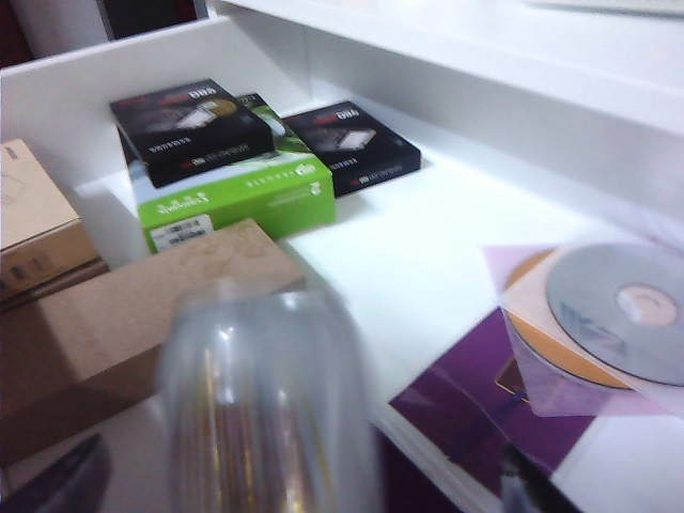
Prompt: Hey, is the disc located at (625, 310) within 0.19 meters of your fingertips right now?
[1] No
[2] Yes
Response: [1] No

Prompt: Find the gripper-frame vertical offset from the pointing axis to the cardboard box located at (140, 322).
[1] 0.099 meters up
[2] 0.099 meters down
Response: [2] 0.099 meters down

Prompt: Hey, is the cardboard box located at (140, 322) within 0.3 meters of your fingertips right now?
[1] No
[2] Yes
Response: [2] Yes

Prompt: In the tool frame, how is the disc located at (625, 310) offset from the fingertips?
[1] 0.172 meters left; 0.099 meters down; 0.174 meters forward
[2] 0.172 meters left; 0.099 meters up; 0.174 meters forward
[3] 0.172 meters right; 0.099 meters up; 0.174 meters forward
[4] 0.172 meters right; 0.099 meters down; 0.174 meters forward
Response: [4] 0.172 meters right; 0.099 meters down; 0.174 meters forward

